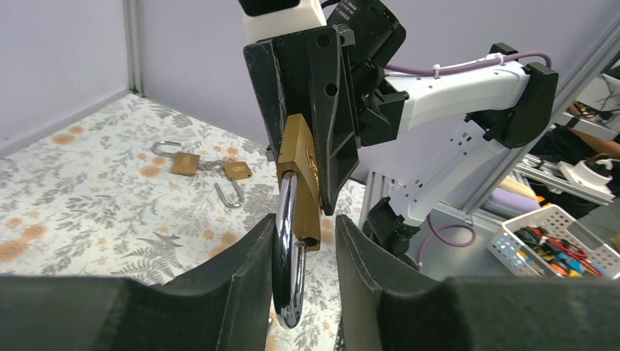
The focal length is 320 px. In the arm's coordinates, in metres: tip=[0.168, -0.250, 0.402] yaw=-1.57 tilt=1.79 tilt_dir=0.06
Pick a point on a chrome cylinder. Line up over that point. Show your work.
Chrome cylinder: at (287, 259)
Going straight down, the gripper lands at: (297, 245)
Gap right in the picture ≈ -0.007 m
Gap up in the picture ≈ -0.026 m
Picture right, in the arm's axes = (cos(yaw), sin(yaw)) = (cos(-1.57), sin(-1.57)) = (0.001, -1.000)
Picture up, in the arm's axes = (-sin(yaw), cos(yaw)) = (1.000, 0.001)
Move = gap right × picture right + gap up × picture up = -0.007 × (0.001, -1.000) + (-0.026) × (1.000, 0.001) = (-0.026, 0.007) m
Goal = tip + move = (0.168, -0.250) + (-0.026, 0.007) = (0.142, -0.243) m
Distance to move = √((-0.026)² + 0.007²) = 0.027 m
Already lined up (within 0.02 m)? 0.027 ≥ 0.02, so no
